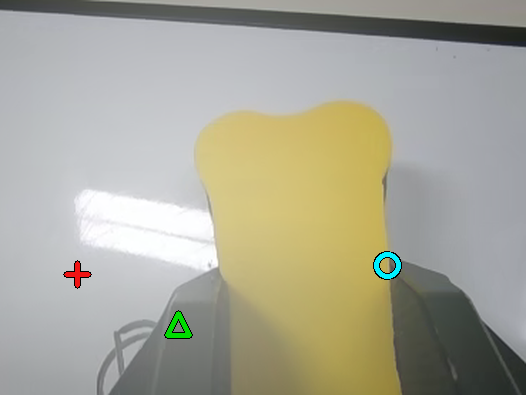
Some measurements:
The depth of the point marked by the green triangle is 7.6 centimetres.
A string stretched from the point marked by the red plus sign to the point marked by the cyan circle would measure 8.0 centimetres.
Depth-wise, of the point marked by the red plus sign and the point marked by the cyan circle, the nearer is the point marked by the cyan circle.
